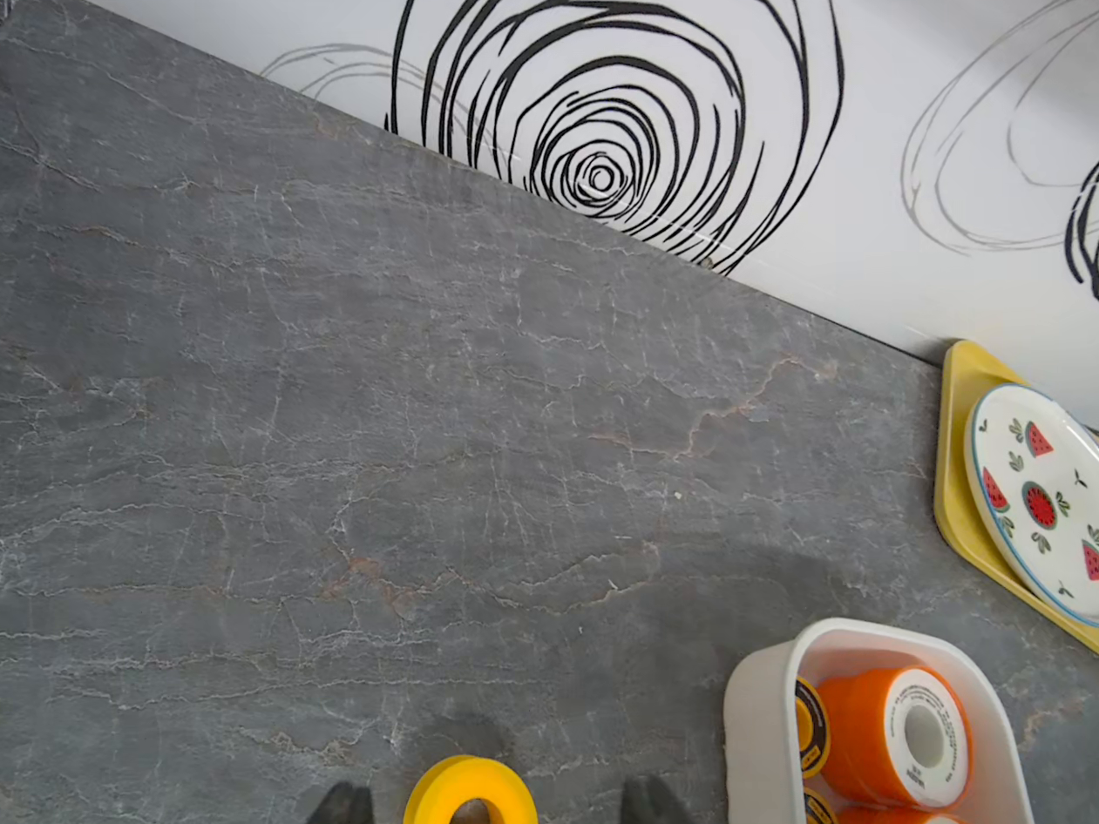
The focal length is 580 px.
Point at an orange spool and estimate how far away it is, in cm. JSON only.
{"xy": [898, 759], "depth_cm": 31.9}
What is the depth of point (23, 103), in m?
0.323
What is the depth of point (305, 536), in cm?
29.8
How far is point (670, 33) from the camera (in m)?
0.367
